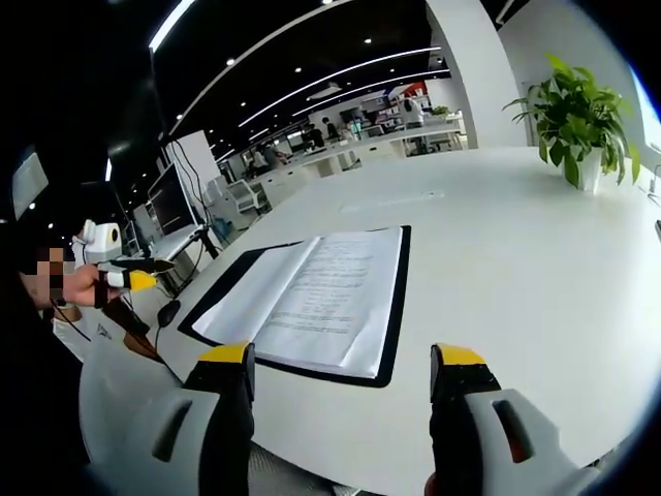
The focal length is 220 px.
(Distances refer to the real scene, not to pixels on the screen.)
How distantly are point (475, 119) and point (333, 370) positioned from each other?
2.851 m

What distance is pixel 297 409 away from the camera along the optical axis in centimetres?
18.1

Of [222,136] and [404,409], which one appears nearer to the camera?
[404,409]

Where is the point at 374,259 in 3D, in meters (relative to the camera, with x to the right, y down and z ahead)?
(0.057, 0.011, 0.355)

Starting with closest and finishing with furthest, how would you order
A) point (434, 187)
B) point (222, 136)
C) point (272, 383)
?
point (272, 383) → point (434, 187) → point (222, 136)

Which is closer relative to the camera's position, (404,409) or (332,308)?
(404,409)

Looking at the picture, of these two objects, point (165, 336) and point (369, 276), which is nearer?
point (369, 276)

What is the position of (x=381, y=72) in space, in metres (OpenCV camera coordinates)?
(1.213, -5.190, 4.588)

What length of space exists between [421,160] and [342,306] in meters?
0.842

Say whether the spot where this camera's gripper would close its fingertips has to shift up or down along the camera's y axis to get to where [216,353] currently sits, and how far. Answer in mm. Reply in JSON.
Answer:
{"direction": "up", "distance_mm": 20}

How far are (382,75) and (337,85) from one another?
1.392m

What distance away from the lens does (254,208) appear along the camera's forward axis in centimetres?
323.2

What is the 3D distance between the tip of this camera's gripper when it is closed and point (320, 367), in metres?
0.114

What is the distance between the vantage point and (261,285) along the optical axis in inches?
16.26

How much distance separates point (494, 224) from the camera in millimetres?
322

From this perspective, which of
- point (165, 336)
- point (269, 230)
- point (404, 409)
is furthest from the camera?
point (269, 230)

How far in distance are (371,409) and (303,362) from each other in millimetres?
99

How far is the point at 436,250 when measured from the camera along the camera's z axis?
32.7 centimetres

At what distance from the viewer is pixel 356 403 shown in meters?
0.173

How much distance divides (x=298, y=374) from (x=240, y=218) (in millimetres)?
3723

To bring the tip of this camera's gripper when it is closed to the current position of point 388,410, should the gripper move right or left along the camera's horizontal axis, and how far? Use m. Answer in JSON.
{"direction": "right", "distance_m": 0.041}

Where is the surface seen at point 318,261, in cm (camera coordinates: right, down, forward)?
(-3.8, 1.6, 40.0)

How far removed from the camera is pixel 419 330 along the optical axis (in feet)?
0.726

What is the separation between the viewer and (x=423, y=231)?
15.15 inches

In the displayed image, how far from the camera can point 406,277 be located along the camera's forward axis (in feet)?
0.991

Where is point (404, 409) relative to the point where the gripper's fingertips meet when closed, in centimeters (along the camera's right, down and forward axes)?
(5.4, 7.8, 2.7)

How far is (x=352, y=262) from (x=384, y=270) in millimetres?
62
